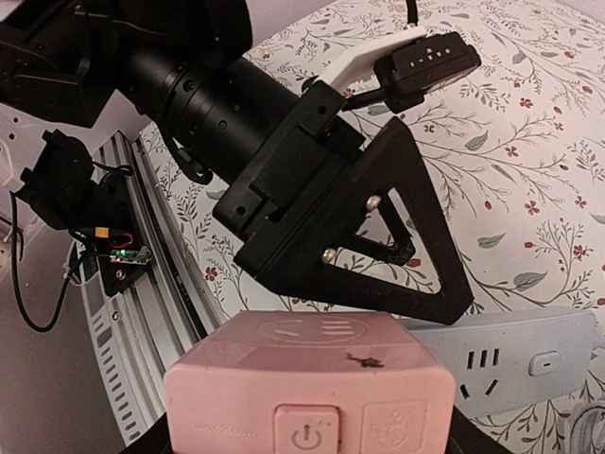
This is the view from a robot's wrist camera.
Tell me the distance from the viewpoint to the pink cube plug seen at (307, 388).
[A] 1.3 cm
[B] 10.9 cm
[C] 5.3 cm
[D] 2.6 cm
C
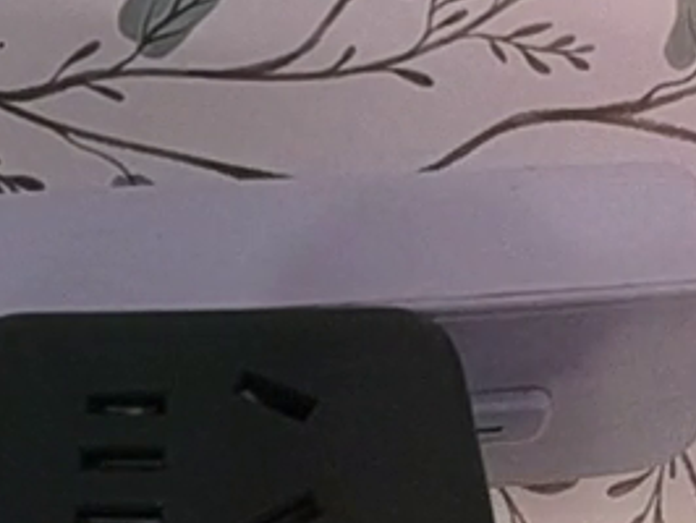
Tell me the distance from the viewpoint to the grey strip seen at (166, 257).
[A] 10.8 cm
[B] 20.1 cm
A
